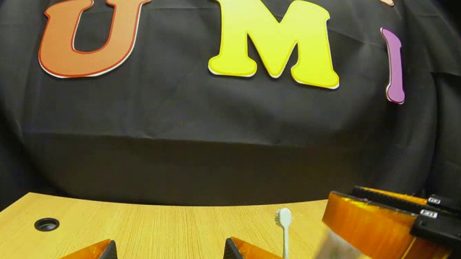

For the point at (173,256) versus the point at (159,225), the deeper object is the point at (159,225).
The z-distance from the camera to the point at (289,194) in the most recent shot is 49.8 centimeters.
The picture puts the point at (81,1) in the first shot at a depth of 36.7 centimeters.
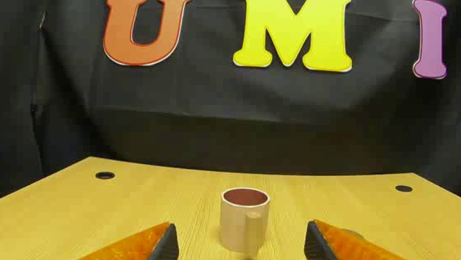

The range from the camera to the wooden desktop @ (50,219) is 37.1 centimeters.
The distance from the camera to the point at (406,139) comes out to 67.3 centimeters.
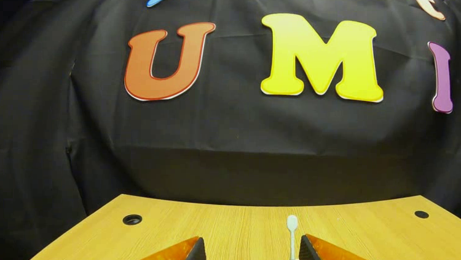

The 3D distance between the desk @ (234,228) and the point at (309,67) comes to 46.1 centimeters.
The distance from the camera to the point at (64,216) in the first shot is 27.9 centimeters.
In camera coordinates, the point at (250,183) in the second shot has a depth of 64.7 centimeters.
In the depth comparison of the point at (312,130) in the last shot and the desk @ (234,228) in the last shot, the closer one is the desk @ (234,228) in the last shot.
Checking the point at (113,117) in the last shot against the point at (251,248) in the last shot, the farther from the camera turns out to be the point at (113,117) in the last shot.
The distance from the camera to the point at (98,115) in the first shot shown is 37.2 centimeters.
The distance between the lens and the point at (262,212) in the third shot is 42.6 centimeters.
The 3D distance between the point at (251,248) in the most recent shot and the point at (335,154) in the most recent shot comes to 31.2 centimeters.
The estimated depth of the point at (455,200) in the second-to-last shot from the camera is 47.9 centimeters.
